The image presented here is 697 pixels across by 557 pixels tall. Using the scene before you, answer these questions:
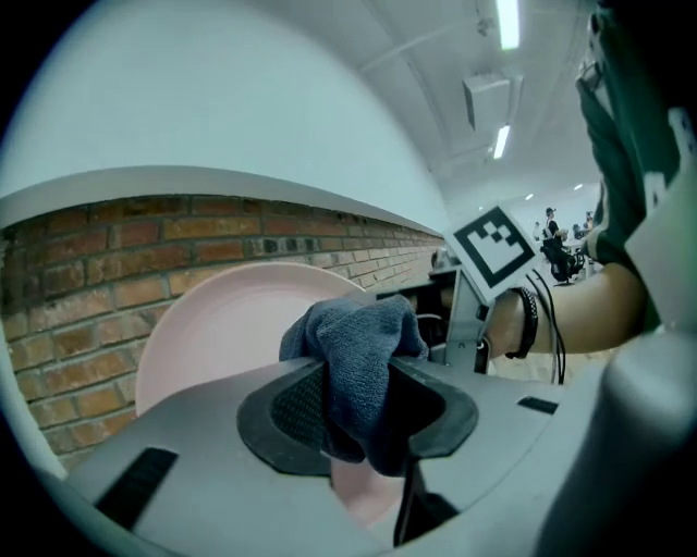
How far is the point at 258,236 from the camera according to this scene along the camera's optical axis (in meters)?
0.391

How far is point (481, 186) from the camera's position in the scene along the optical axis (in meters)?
2.928

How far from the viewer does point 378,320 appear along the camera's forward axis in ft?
0.305

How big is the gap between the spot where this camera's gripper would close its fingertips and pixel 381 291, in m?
0.063

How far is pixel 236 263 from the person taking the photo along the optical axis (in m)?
0.341

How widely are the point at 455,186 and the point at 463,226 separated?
14.637 ft

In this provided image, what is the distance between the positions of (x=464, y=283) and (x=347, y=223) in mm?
629

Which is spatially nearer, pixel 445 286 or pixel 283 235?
pixel 445 286

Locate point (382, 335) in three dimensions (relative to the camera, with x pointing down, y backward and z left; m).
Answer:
(0.034, -0.091, -0.018)

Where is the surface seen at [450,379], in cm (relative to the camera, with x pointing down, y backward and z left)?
(5.0, -6.5, -4.8)

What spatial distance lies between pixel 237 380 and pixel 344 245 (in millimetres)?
615

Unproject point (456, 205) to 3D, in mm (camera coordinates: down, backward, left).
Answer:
(-1757, -3414, -2577)

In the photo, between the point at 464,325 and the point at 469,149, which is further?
the point at 469,149

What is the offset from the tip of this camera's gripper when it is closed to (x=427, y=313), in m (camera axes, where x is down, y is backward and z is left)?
(-0.020, -0.028, -0.060)

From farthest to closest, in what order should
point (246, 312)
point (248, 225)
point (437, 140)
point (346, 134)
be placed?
1. point (437, 140)
2. point (346, 134)
3. point (248, 225)
4. point (246, 312)

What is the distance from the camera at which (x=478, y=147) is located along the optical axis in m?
2.029

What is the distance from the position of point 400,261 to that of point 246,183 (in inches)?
37.21

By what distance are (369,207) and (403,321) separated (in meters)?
0.570

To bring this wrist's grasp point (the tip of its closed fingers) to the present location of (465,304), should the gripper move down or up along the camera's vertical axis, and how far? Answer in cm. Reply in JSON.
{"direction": "up", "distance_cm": 3.3}

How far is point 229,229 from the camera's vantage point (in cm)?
33.3

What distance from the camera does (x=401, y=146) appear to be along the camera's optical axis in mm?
1174

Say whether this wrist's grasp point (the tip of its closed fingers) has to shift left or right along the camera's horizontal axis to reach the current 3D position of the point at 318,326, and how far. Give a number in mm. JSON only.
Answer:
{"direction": "left", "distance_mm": 28}

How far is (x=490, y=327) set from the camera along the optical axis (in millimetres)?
113

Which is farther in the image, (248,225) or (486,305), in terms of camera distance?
(248,225)

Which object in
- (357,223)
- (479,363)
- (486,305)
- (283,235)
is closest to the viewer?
(486,305)

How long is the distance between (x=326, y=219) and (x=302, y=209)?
0.348 ft

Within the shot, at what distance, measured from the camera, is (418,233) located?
150.3 cm
